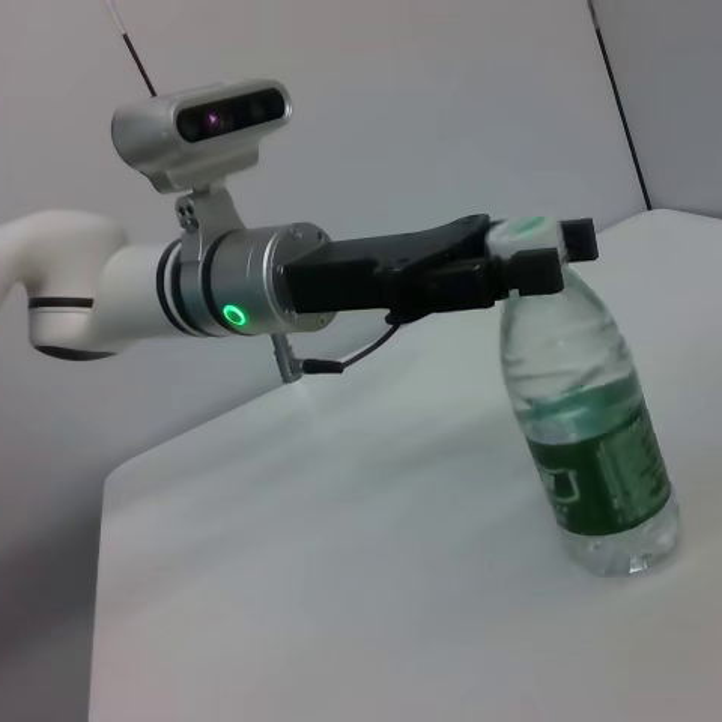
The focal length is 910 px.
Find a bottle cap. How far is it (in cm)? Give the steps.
Pixel: (518, 233)
Edges: (487, 240), (561, 236)
Apparent size = √((561 − 487)² + (240 − 236)²) = 74 px
Actual size ≈ 3.2 cm
Distance from the camera = focal length × actual size / apparent size = 910 × 3.2 / 74 = 39.4 cm
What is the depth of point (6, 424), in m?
0.796
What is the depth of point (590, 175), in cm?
91.7
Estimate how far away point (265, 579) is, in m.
0.567
